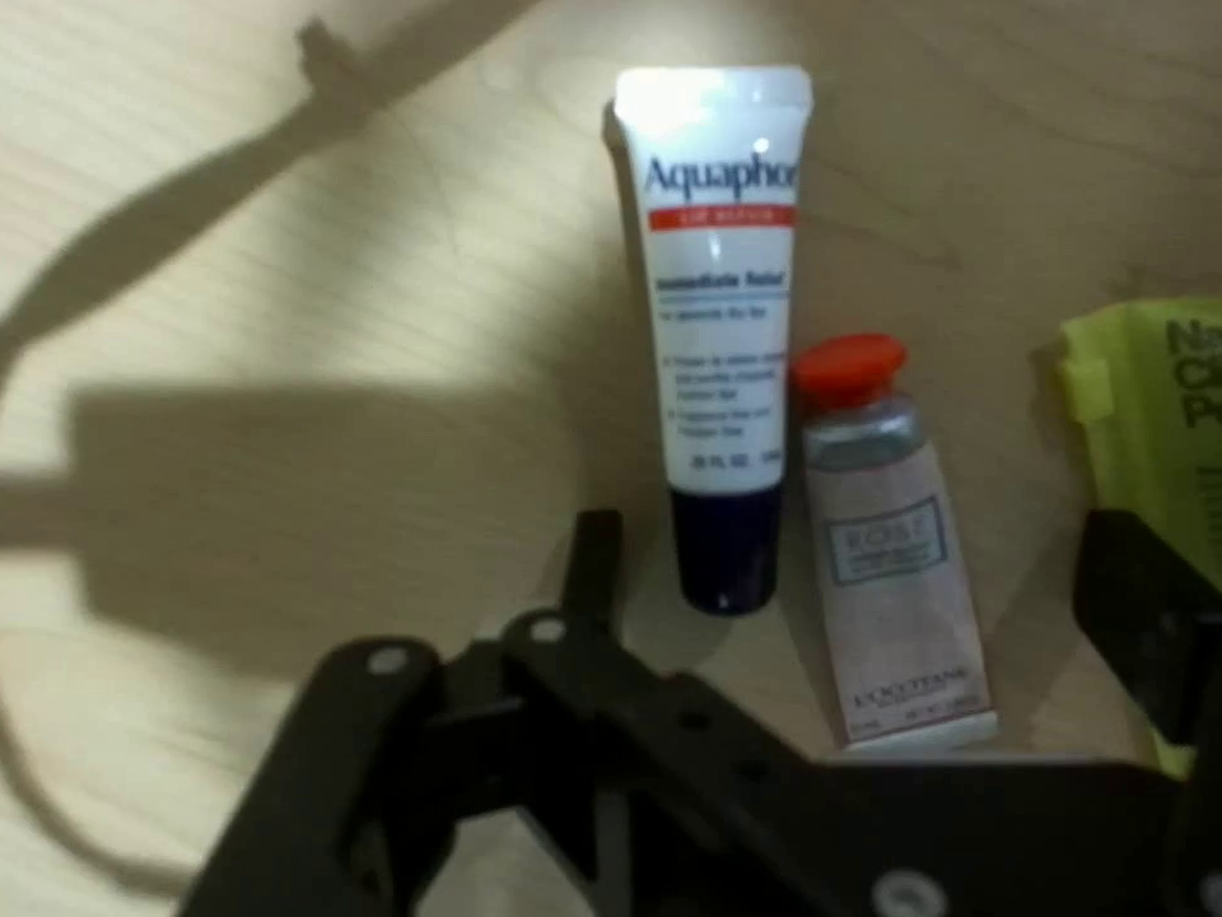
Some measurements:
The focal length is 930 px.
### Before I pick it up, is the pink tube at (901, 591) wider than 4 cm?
Nope.

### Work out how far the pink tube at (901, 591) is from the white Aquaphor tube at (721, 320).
approx 5.6 cm

